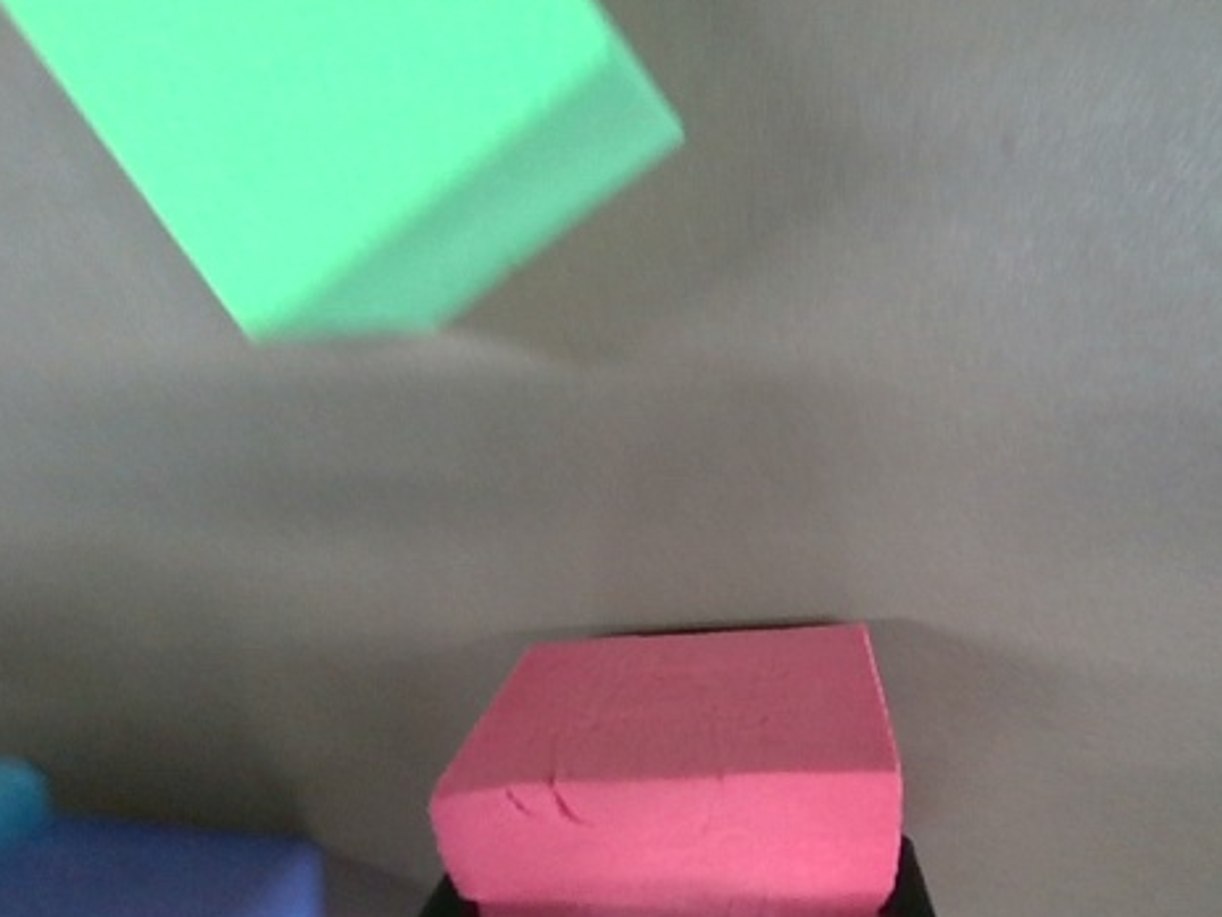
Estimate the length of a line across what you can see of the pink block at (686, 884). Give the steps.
Actual size: about 5.8 cm
Edges: (456, 884), (891, 884)
Apparent size = 891 - 456 = 435 px
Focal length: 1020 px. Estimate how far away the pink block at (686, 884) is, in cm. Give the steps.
Distance = focal length * actual size / apparent size = 1020 * 5.8 / 435 = 13.6 cm
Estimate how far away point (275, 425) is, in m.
0.20
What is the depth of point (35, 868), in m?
0.20
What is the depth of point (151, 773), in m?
0.22
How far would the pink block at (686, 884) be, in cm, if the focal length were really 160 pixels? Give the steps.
Distance = focal length * actual size / apparent size = 160 * 5.8 / 435 = 2.1 cm
